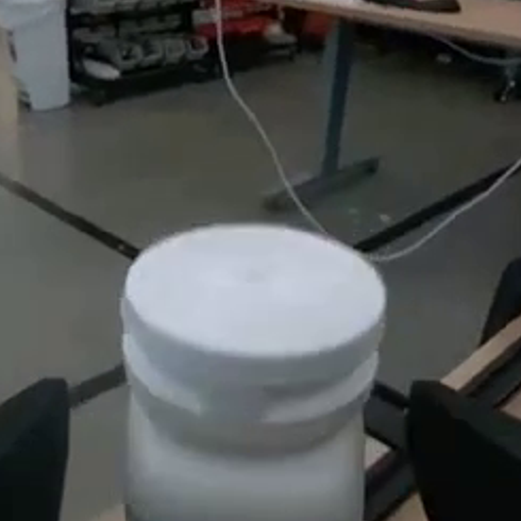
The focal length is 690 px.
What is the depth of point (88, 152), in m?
3.19
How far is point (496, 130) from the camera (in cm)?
347.9
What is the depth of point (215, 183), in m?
2.88
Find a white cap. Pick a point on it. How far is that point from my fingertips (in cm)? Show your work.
Where the fingertips would meet: pixel (251, 418), depth: about 11.0 cm
White cap: pixel (256, 300), depth: about 9.3 cm
Forward = object depth - fingertip depth = 9.3 - 11.0 = -1.7 cm
Right of the fingertips: about -0.1 cm
Down from the fingertips: about -1.9 cm
Straight-line distance = sqrt(forward^2 + right^2 + down^2) = sqrt((-1.7)^2 + (-0.1)^2 + (-1.9)^2) = 2.6 cm
